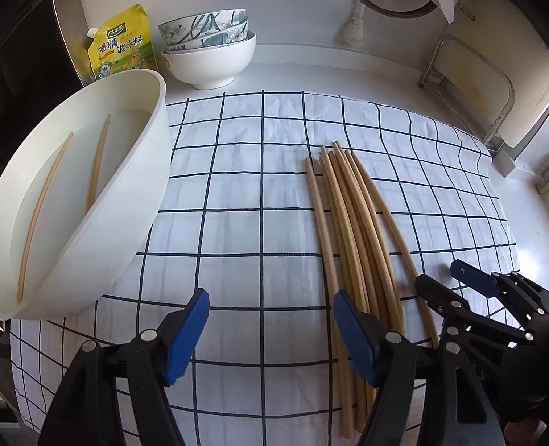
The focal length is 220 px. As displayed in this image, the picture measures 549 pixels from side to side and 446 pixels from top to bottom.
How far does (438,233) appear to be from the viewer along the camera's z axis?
0.177 meters

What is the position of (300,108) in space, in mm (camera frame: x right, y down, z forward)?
(30, -132, 232)

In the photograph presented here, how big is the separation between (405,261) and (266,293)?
0.118 m

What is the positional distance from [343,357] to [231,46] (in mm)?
332

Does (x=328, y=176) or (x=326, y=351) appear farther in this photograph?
(x=328, y=176)

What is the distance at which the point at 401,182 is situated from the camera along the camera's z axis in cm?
20.3

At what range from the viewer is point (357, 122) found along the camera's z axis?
0.759 ft

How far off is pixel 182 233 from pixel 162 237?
0.019 m

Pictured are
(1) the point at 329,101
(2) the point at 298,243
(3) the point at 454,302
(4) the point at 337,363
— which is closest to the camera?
(3) the point at 454,302

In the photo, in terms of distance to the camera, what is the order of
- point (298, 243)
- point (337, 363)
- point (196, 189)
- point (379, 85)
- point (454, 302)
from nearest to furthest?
point (454, 302), point (337, 363), point (298, 243), point (196, 189), point (379, 85)

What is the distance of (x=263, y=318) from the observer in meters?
0.139

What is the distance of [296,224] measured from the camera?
17.3 cm

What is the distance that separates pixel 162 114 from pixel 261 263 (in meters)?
0.131

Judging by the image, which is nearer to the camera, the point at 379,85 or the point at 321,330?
the point at 321,330

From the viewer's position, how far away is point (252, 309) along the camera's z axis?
0.142 m

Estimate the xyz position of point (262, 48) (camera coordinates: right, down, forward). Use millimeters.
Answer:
(-19, -309, 303)

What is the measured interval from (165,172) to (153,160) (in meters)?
0.038

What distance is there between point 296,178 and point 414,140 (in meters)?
0.180

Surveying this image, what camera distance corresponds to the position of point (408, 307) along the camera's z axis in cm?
14.4

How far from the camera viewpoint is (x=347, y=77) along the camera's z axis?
32.1 centimetres

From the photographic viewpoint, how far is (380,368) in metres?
0.061

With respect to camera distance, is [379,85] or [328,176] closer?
[328,176]

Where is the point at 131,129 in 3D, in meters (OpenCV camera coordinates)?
(-0.158, -0.107, 0.195)
